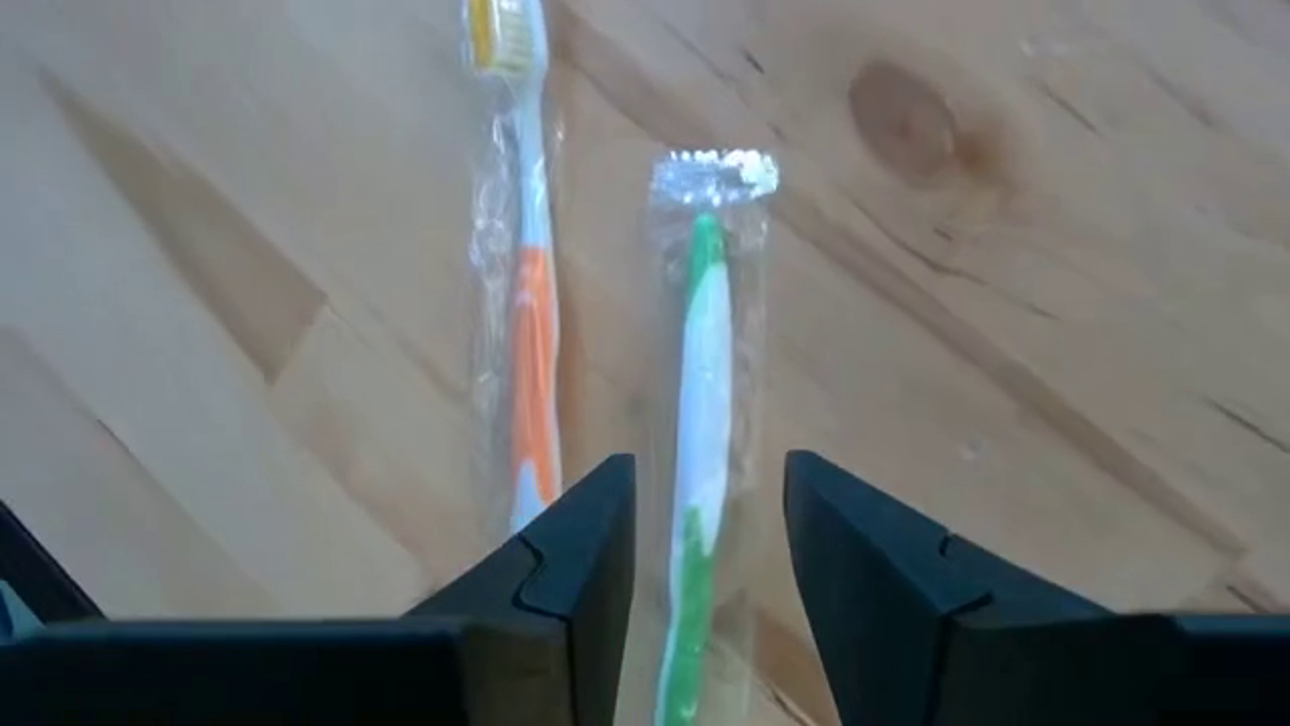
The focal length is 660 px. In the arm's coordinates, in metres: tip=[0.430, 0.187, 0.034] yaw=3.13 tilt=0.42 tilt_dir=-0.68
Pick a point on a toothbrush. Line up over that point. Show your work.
Toothbrush: pixel (710, 329)
Spot straight below the gripper: (764, 431)
Gap right in the image ≈ -0.011 m
Gap up in the image ≈ 0.022 m
Image right, in the arm's axes = (cos(yaw), sin(yaw)) = (cos(3.13), sin(3.13)) = (-1.000, 0.012)
Image up, in the arm's axes = (-sin(yaw), cos(yaw)) = (-0.012, -1.000)
Move = gap right * image right + gap up * image up = -0.011 * (-1.000, 0.012) + 0.022 * (-0.012, -1.000) = (0.011, -0.022) m
Goal = tip + move = (0.430, 0.187) + (0.011, -0.022) = (0.441, 0.165) m
Length of the move = sqrt(0.011^2 + (-0.022)^2) = 0.025 m
Lined up before moving (within 0.02 m)? 0.025 >= 0.02, so no
